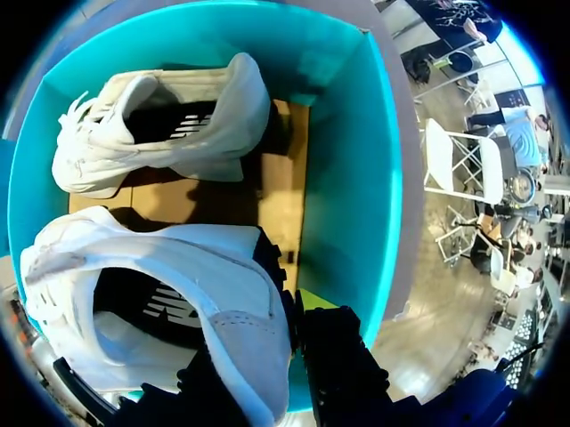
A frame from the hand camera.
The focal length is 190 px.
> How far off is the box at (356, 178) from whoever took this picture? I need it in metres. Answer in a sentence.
The box at (356, 178) sits 0.118m from the camera.
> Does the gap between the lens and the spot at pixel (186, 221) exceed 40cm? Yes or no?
no
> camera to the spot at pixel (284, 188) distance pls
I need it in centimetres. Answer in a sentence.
The depth of the spot at pixel (284, 188) is 21.1cm.
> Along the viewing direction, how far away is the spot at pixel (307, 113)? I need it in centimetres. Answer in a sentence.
Seen from the camera, the spot at pixel (307, 113) lies at a depth of 21.2cm.
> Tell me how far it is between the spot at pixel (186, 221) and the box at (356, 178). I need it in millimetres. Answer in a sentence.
distance from the spot at pixel (186, 221) to the box at (356, 178) is roughly 174mm
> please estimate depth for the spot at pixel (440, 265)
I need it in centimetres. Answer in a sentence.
The camera sees the spot at pixel (440, 265) at a depth of 144.5cm.
